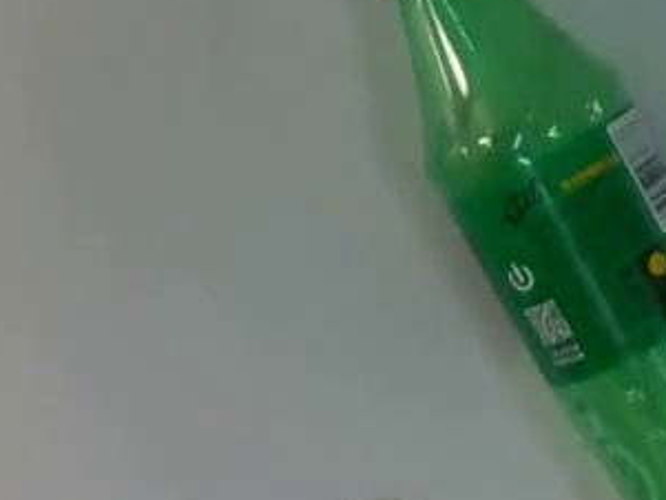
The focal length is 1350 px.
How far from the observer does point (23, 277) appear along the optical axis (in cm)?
39.0

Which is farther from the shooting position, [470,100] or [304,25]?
[304,25]

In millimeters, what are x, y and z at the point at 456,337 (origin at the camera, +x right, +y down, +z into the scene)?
(37, 27, 409)

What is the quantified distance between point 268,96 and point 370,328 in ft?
0.247

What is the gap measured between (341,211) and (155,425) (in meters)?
0.082

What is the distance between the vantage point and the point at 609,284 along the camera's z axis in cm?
35.8

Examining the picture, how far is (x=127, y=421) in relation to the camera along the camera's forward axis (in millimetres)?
393

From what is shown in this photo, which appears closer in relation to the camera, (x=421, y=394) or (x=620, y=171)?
(x=620, y=171)

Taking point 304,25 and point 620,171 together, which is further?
point 304,25

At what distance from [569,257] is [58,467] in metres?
0.154

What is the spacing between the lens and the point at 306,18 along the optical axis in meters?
0.406

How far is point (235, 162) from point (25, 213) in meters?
0.060

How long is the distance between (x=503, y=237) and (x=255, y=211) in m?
0.077

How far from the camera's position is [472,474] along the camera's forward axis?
407 mm

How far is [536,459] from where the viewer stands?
411mm

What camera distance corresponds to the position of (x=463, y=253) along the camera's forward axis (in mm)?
410

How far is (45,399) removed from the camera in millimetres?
389

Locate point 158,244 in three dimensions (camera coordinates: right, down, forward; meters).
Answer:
(-0.050, -0.002, 0.396)

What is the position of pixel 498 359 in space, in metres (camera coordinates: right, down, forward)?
(0.050, 0.033, 0.410)

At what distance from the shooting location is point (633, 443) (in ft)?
1.226

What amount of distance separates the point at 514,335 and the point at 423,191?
0.052 m
